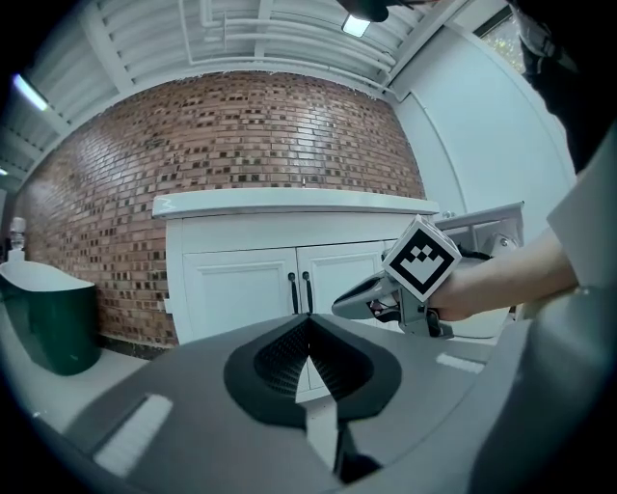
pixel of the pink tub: Not in view
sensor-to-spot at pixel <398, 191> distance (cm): 115.4
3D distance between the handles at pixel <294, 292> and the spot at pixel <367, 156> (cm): 126.6
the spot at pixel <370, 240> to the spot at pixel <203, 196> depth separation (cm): 15.4
